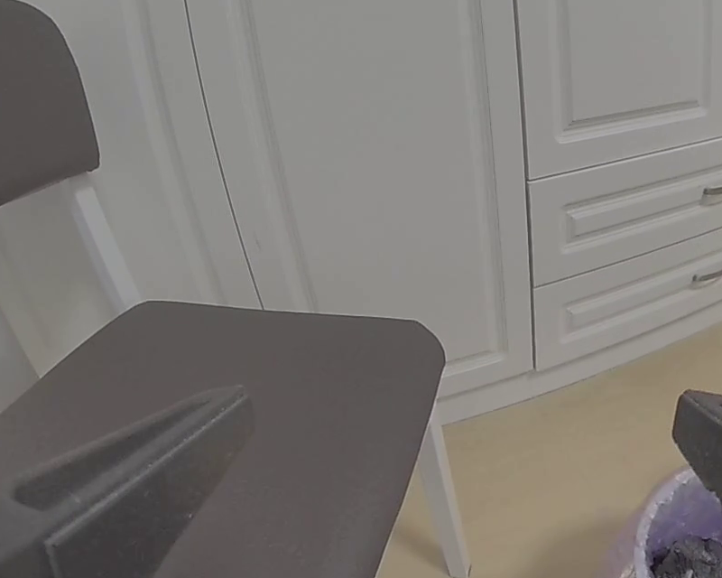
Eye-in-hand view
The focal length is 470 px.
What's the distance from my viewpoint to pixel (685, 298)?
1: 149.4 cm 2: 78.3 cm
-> 2
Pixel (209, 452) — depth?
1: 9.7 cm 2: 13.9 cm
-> 1
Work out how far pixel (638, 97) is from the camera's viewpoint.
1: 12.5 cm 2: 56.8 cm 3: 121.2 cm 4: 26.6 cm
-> 2
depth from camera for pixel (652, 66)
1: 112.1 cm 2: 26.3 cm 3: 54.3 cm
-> 3
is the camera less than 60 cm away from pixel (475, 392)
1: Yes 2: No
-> 2
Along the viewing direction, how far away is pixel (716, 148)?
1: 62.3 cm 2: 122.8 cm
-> 1
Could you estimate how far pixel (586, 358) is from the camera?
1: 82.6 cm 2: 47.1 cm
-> 1
